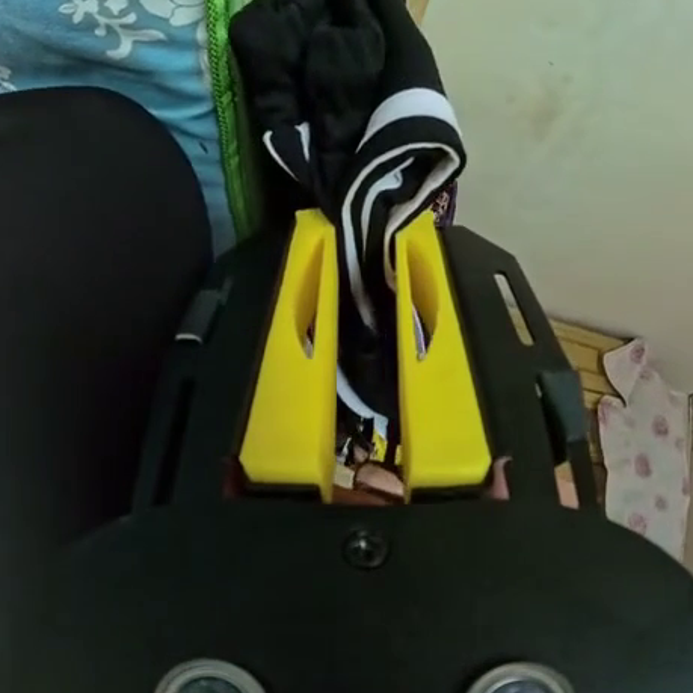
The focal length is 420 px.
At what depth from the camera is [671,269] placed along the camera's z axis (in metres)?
2.450

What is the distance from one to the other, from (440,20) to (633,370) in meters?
3.128

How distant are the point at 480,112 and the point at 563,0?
745mm

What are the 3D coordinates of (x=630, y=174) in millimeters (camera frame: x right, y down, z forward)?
(1619, -882, 1935)

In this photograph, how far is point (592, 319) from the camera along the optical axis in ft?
10.672

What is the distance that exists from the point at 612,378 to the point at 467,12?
302.2 centimetres

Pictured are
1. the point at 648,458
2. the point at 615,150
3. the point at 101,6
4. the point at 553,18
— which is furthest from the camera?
the point at 648,458

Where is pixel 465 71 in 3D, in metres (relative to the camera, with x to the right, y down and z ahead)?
(0.597, -1.325, 1.737)

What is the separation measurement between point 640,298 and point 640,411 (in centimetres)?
104.1

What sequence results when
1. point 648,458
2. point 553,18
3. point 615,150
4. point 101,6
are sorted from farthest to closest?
point 648,458 > point 615,150 > point 553,18 > point 101,6

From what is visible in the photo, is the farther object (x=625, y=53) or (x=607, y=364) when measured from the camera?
(x=607, y=364)

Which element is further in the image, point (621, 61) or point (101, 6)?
point (621, 61)

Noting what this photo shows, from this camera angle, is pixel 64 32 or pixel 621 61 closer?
pixel 64 32

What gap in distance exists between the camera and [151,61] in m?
0.289

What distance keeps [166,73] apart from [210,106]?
0.171ft

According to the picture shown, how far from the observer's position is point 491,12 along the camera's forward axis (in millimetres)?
1417

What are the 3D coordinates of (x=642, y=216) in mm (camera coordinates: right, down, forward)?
(1846, -703, 2166)

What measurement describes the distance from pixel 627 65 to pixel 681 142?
1.914 feet

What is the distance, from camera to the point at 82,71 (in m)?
0.292

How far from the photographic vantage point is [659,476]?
2.989 meters

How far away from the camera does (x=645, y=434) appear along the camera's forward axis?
3.111 metres

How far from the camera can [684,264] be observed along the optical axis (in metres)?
2.365

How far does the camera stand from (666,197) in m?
1.975
